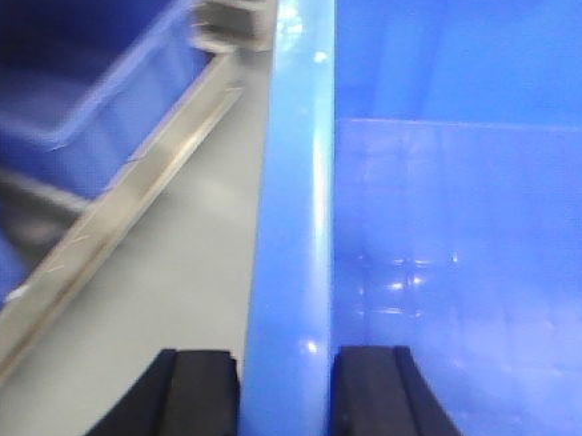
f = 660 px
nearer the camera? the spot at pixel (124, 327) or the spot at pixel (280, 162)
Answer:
spot at pixel (280, 162)
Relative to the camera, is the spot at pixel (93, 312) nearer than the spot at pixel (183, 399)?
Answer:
No.
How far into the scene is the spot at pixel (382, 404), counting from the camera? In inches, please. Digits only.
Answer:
3.8
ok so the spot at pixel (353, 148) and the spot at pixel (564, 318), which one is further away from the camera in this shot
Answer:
spot at pixel (353, 148)
